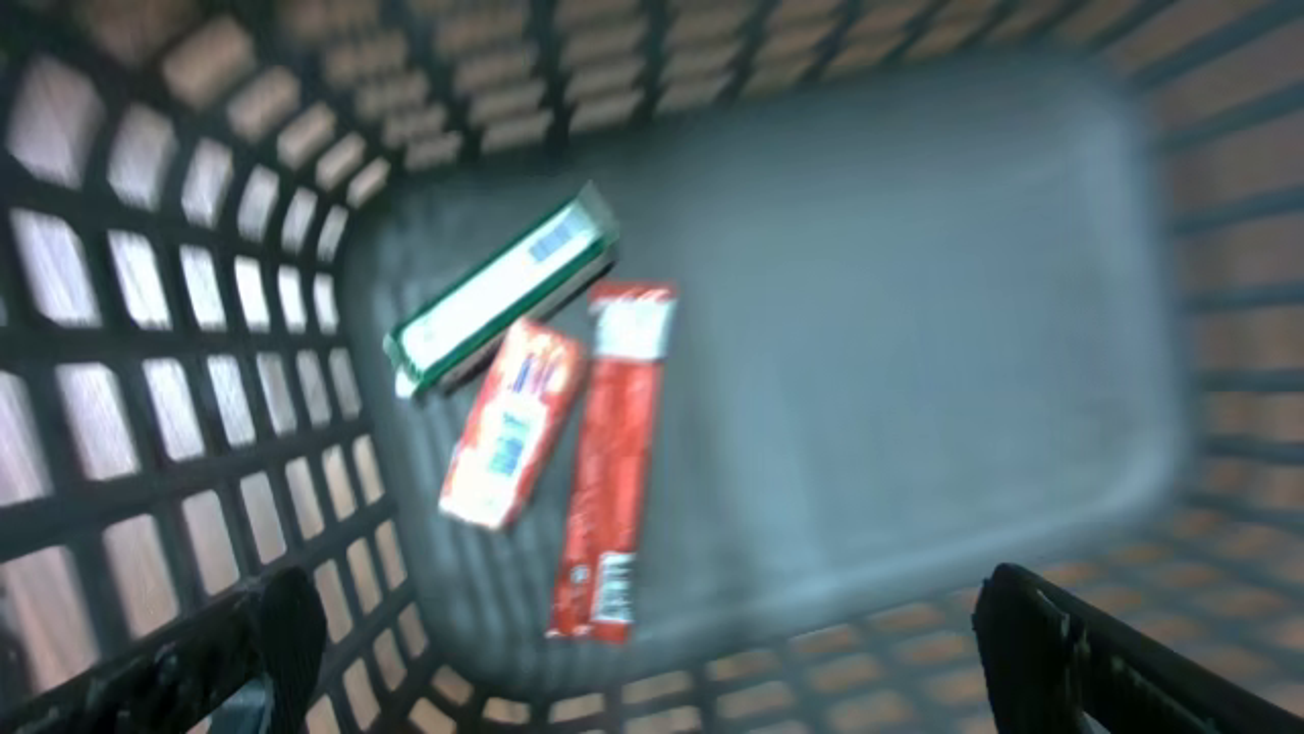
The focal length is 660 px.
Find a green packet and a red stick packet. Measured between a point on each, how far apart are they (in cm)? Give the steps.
Green packet: at (559, 255), depth ≈ 25.4 cm
Red stick packet: at (632, 304), depth ≈ 27.8 cm
Difference in the image plane ≈ 3.2 cm
Depth difference = 27.8 − 25.4 = 2.4 cm
Distance = √(difference in the image plane² + depth difference²) = √(3.2² + 2.4²) = 4.0 cm
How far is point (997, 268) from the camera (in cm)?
29.7
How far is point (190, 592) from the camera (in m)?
0.157
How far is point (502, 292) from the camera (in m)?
0.253
